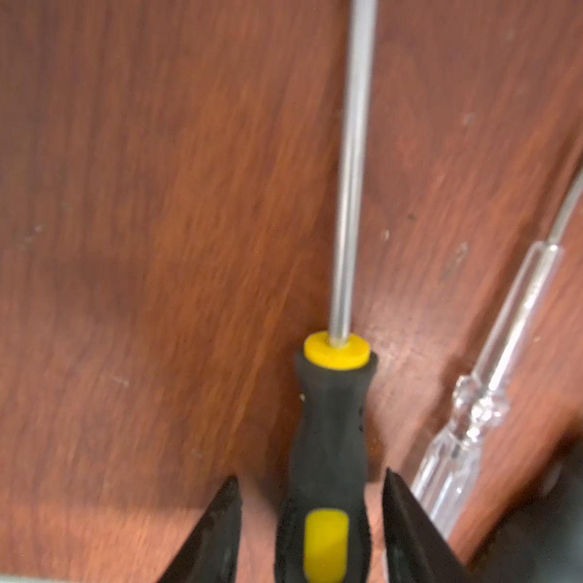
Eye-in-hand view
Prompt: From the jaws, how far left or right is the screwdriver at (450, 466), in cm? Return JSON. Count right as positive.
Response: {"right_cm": 3.9}

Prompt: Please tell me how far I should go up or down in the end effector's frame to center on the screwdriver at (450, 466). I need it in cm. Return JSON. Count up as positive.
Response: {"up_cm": 0.8}

